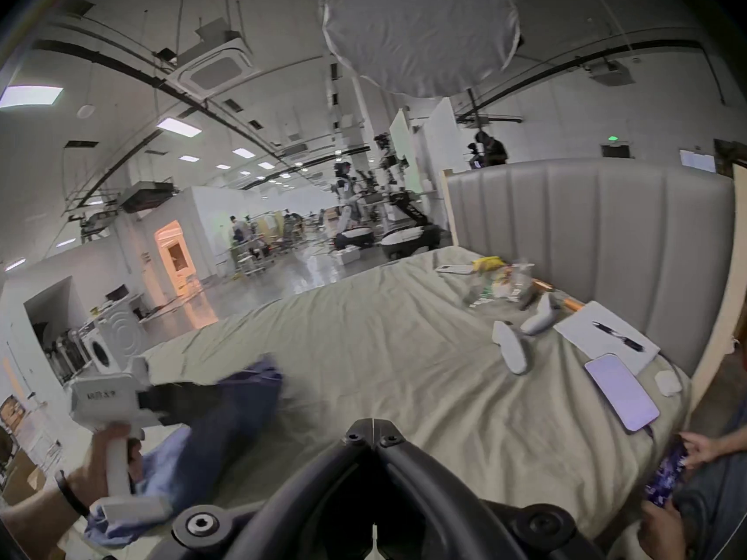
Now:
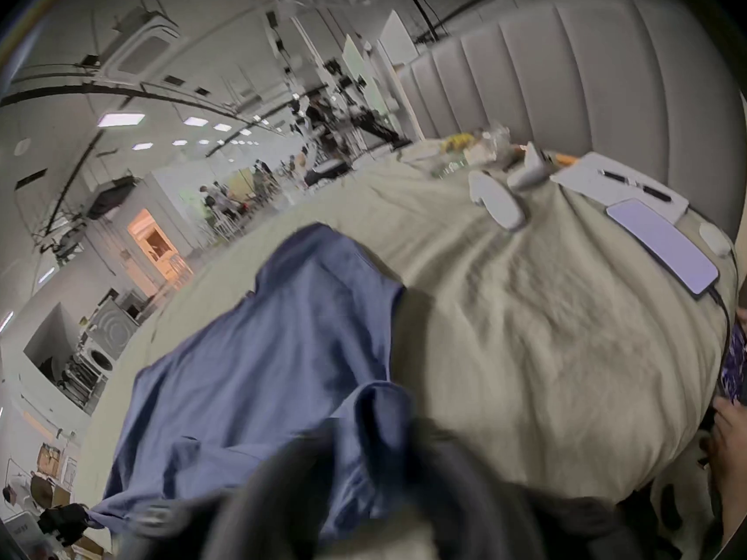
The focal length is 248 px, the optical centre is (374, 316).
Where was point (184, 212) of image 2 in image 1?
[211, 237]
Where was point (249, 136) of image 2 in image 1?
[287, 179]
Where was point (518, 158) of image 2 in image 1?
[535, 296]
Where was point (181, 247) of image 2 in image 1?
[199, 268]
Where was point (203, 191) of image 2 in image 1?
[233, 222]
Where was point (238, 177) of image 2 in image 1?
[270, 218]
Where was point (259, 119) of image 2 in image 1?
[300, 166]
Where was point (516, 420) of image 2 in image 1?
[498, 496]
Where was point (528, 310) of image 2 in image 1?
[515, 439]
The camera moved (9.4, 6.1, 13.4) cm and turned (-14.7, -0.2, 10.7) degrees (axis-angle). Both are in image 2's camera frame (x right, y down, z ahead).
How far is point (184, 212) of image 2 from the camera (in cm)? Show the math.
In image 1: (211, 237)
Lens distortion: too large to triangulate
Depth ≈ 515.4 cm
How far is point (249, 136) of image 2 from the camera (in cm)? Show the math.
In image 1: (287, 179)
Lens distortion: too large to triangulate
Depth ≈ 492.5 cm
